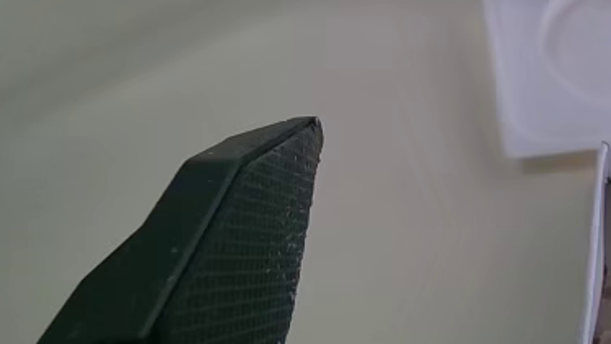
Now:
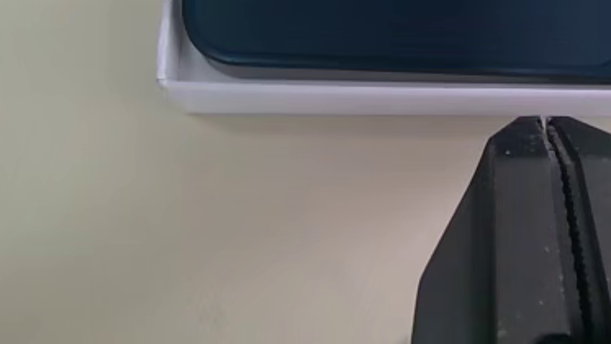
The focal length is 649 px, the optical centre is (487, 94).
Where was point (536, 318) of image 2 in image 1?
on the gripper
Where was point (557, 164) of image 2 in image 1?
on the gripper
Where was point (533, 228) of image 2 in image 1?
on the gripper
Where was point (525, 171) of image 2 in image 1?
on the gripper
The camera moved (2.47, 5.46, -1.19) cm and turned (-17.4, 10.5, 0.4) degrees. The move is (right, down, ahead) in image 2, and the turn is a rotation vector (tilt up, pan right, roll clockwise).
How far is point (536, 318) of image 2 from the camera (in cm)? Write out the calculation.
In image 1: it moves with the camera, so can't triangulate
Depth by eye ≈ 5.6 cm
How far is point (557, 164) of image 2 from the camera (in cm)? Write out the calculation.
In image 1: it moves with the camera, so can't triangulate
Depth by eye ≈ 7.9 cm
